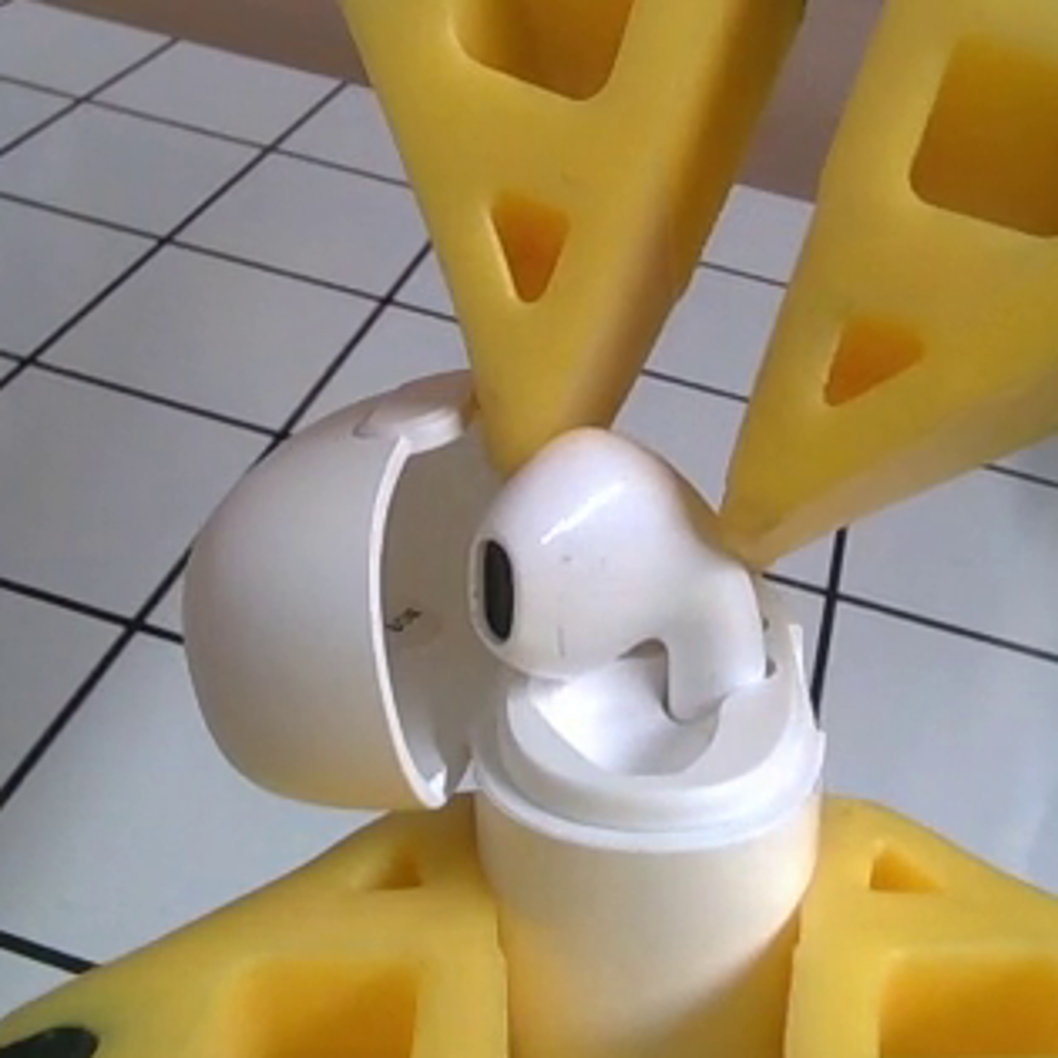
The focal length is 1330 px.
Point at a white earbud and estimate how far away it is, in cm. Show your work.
Position in the image: (565, 565)
Endpoints: (481, 528), (755, 608)
Apparent size = √((755 − 481)² + (608 − 528)²) = 285 px
True size ≈ 1.8 cm
Distance from the camera = focal length × true size ÷ apparent size = 1330 × 1.8 ÷ 285 = 8.4 cm
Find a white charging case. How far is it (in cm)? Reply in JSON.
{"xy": [623, 938], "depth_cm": 7.1}
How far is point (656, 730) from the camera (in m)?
0.079
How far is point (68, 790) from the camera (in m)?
0.344
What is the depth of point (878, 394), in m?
0.077
